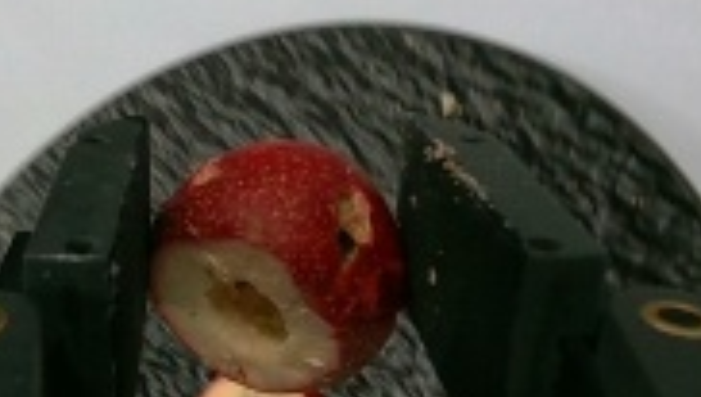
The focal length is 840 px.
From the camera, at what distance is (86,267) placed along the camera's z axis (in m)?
0.070

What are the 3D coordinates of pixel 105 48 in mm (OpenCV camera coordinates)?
(-95, -58, 312)

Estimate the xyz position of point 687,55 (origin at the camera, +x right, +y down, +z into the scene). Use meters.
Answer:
(0.085, -0.037, 0.228)

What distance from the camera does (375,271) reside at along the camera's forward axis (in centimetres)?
9.3

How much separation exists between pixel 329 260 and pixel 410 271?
14mm

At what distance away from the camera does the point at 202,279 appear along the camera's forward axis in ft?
0.306

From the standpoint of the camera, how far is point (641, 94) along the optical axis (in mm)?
226

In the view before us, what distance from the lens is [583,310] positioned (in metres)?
0.076

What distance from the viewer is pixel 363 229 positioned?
0.093 meters

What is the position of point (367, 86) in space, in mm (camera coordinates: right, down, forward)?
(4, -31, 230)

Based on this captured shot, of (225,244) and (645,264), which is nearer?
(225,244)

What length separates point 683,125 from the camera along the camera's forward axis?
0.217 metres

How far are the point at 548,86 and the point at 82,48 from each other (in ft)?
0.623

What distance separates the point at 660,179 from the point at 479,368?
11.5 centimetres

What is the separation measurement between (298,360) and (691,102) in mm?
160

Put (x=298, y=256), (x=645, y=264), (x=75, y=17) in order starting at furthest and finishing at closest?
1. (x=75, y=17)
2. (x=645, y=264)
3. (x=298, y=256)

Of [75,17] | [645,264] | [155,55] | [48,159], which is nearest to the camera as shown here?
[645,264]

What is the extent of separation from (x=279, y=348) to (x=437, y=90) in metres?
0.138

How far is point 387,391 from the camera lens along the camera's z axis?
18.9 cm

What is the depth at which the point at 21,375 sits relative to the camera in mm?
60

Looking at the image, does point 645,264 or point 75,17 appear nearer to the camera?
point 645,264

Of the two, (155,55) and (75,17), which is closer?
(155,55)
